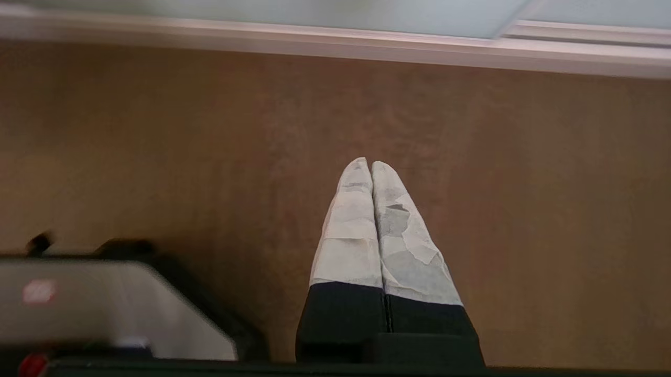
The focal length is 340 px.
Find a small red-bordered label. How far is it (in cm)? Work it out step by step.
Location: (40, 288)
Opposite edges: (22, 291), (55, 291)
Size in the image = 55 - 22 = 33 px
Actual size: about 3.9 cm
Depth = focal length * actual size / size in the image = 340 * 3.9 / 33 = 40.2 cm
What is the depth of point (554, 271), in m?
0.74
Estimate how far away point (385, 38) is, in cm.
65.2
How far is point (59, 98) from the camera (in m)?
0.68
